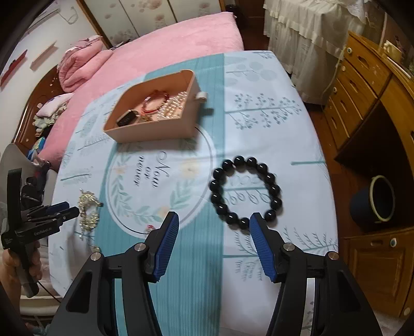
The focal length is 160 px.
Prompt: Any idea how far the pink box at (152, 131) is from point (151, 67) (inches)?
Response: 27.4 inches.

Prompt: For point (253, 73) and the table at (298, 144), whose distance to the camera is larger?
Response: Point (253, 73).

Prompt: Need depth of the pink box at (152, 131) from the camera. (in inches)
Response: 8.9 inches.

